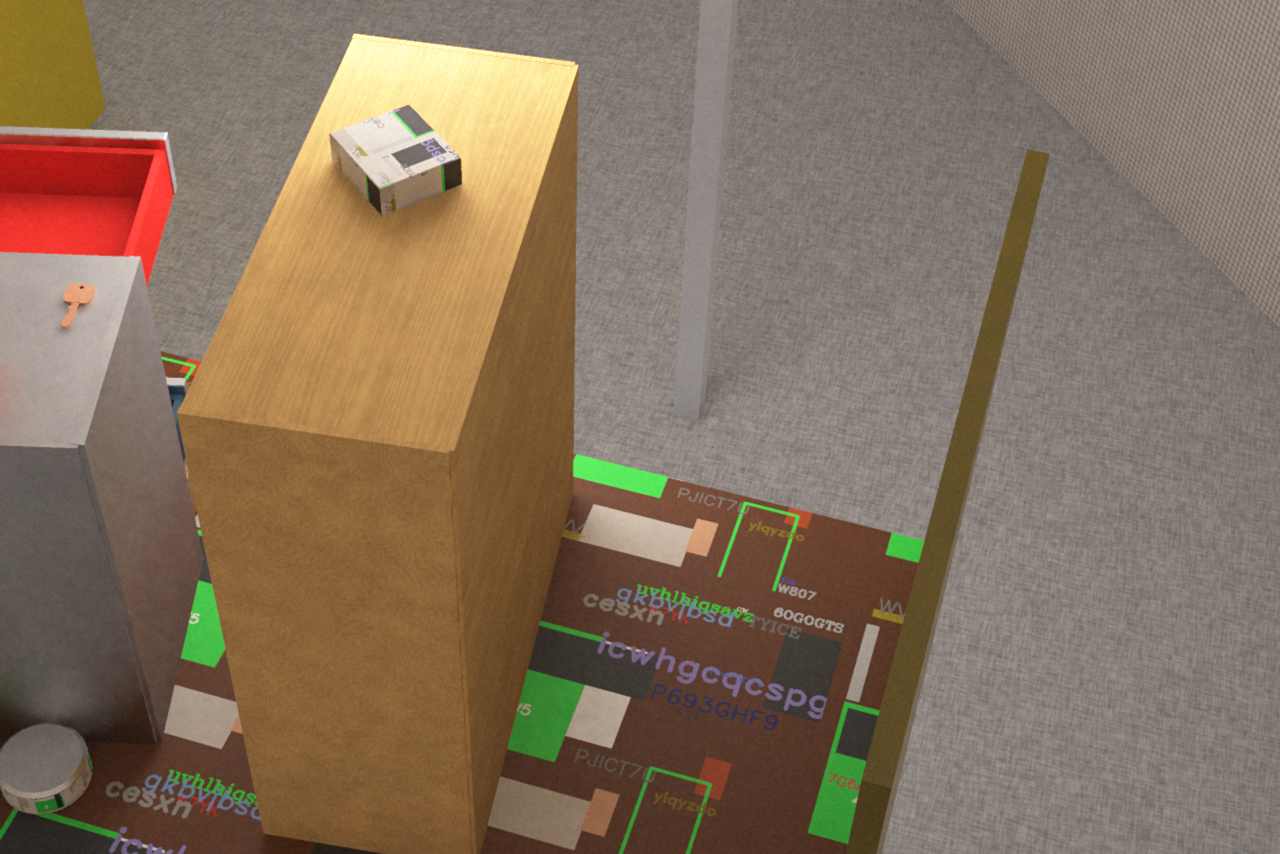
how far away is the key near (76, 299) from the camera in this shot
(1) 1.66 meters (2) 2.79 meters
Answer:
(1)
depth of the can near (44, 768)
(1) 1.79 meters (2) 2.61 meters
Answer:
(1)
Checking: how far is the can near (44, 768) from the key near (76, 299)?
(1) 0.46 meters (2) 0.72 meters (3) 1.14 meters
Answer:
(1)
Depth reading at the box near (395, 159)?
(1) 1.09 meters (2) 0.78 meters (3) 1.54 meters
Answer:
(3)
Using depth, how far is the box near (395, 159) from the surface at (483, 105)?
(1) 0.13 meters (2) 0.08 meters (3) 0.33 meters (4) 0.21 meters
Answer:
(1)
whether the surface at (1127, 548) is farther from the viewer than the surface at (483, 105)
(1) Yes (2) No
Answer:
(1)
